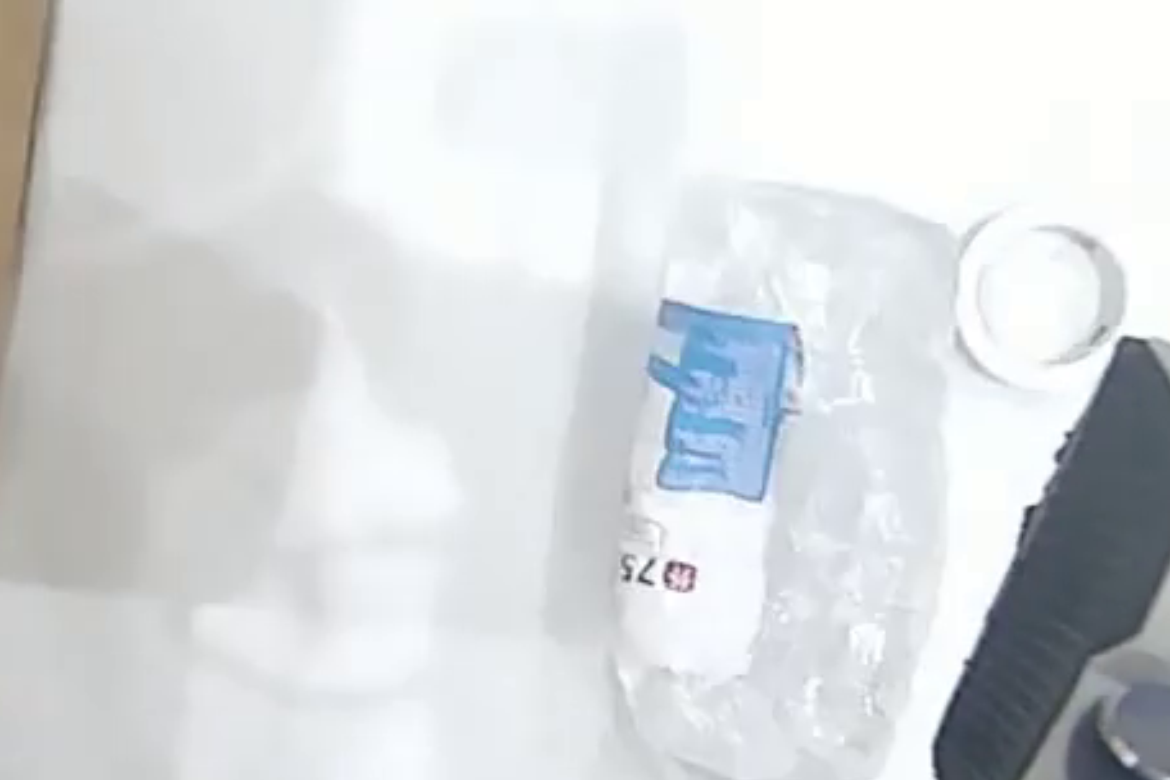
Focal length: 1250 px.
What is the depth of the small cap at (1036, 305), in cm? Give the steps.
Actual size: about 4.5 cm
Edges: (1019, 387), (1055, 222)
Size in the image = sqrt((1055 - 1019)^2 + (387 - 222)^2) = 169 px
Distance = focal length * actual size / size in the image = 1250 * 4.5 / 169 = 33.3 cm
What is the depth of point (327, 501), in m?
0.349
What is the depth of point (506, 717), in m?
0.346
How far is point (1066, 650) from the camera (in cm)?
8.6
